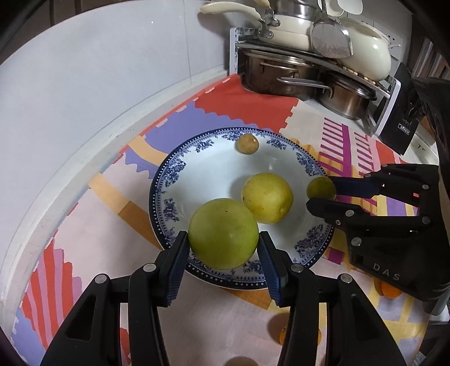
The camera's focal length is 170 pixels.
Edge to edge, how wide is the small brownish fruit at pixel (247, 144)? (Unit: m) 0.032 m
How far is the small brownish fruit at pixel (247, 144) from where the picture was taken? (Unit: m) 0.222 m
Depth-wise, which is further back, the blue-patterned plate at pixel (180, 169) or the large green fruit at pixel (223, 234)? The blue-patterned plate
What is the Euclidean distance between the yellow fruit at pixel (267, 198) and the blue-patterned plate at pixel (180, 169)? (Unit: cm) 11.8 cm
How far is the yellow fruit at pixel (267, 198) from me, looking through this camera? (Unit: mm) 146 mm
